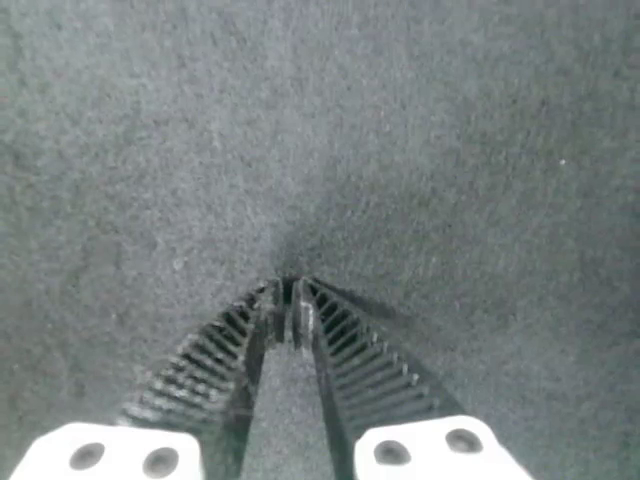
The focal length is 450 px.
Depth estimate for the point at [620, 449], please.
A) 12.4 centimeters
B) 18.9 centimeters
A
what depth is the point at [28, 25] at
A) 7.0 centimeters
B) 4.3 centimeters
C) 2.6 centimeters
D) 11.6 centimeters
D
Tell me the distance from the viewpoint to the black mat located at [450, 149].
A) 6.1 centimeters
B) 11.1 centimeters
B
